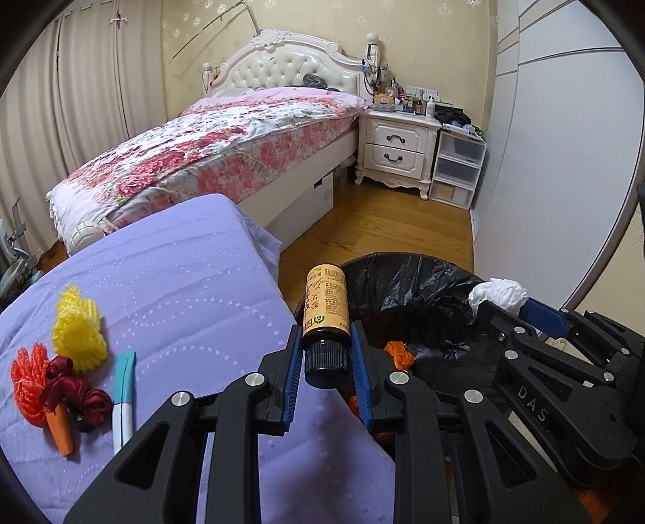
the floral bed at (226, 137) distance from lens: 65.3 cm
the spot at (181, 373) z-depth: 13.6 cm
greater camera distance (the spot at (356, 186), the purple table at (182, 282)): the spot at (356, 186)
closer to viewer the spot at (418, 141) vs the spot at (324, 360): the spot at (324, 360)
orange-labelled brown bottle pixel: (325, 306)
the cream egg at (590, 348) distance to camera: cream egg not visible
